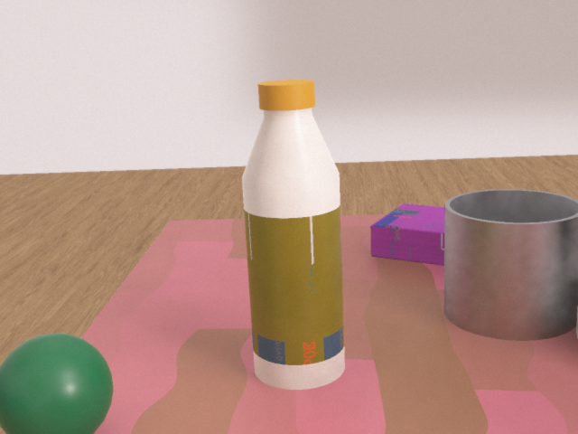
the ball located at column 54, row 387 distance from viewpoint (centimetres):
33.7
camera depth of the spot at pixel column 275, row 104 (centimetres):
38.0
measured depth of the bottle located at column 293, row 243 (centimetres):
38.7
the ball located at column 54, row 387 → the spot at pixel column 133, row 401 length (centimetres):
7.6
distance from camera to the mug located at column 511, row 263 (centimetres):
44.3
